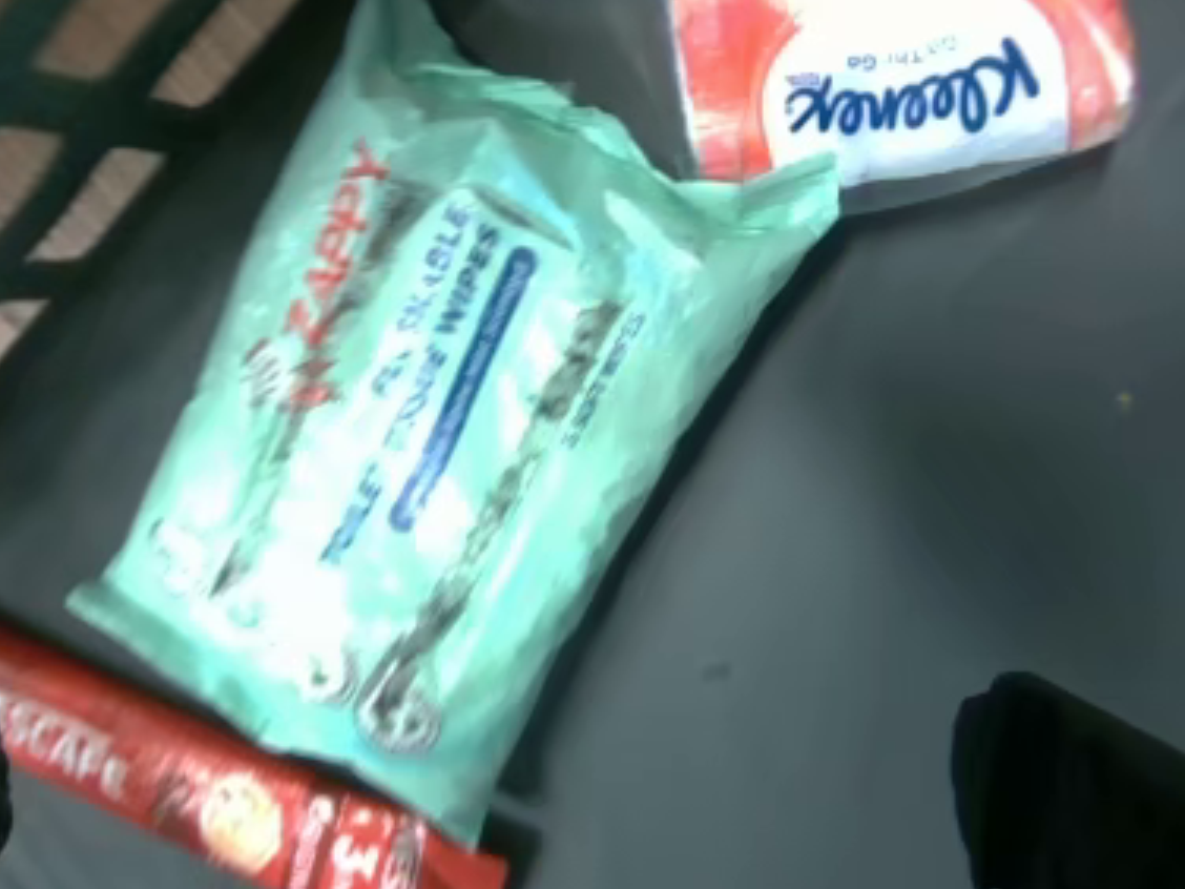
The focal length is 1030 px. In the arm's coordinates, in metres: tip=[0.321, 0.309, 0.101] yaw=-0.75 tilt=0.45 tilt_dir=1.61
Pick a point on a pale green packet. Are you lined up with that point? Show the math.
Pale green packet: pixel (502, 294)
Where the gripper would land: (618, 539)
Error right in the picture ≈ -0.016 m
Error up in the picture ≈ 0.036 m
Picture right, in the arm's axes = (cos(yaw), sin(yaw)) = (cos(-0.75), sin(-0.75)) = (0.732, -0.682)
Picture up, in the arm's axes = (-sin(yaw), cos(yaw)) = (0.682, 0.732)
Move = error right · picture right + error up · picture up = -0.016 · (0.732, -0.682) + 0.036 · (0.682, 0.732) = (0.013, 0.037) m
Goal = tip + move = (0.321, 0.309) + (0.013, 0.037) = (0.334, 0.346) m
Distance to move = √(0.013² + 0.037²) = 0.039 m
Lined up (within 0.02 m)? 0.039 ≥ 0.02, so no
